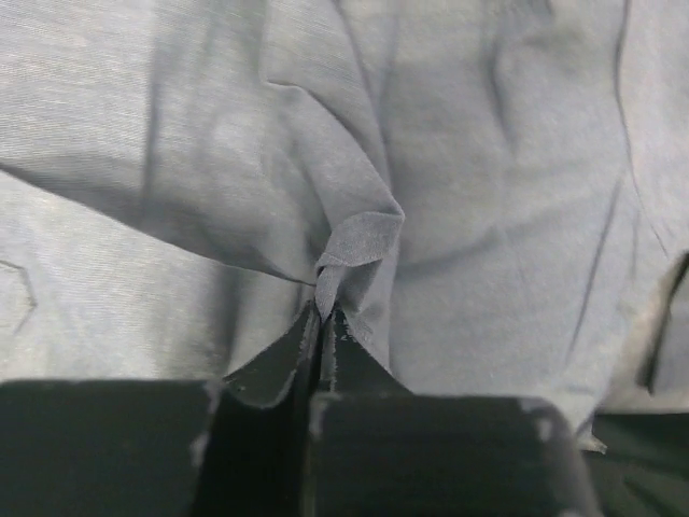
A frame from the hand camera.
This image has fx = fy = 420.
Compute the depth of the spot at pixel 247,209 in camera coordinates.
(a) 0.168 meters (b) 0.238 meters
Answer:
(a)
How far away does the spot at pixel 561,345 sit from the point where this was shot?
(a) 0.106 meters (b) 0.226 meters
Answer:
(b)
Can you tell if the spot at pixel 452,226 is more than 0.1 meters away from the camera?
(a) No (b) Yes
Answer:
(b)
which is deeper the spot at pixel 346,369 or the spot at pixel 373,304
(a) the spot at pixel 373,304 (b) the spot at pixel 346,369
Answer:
(a)
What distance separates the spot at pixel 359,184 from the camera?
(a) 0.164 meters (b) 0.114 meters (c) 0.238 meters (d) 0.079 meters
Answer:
(a)
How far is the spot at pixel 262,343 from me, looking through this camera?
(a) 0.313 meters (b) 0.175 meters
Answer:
(b)
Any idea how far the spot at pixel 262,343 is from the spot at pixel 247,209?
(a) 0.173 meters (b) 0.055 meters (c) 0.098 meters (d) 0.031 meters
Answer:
(b)
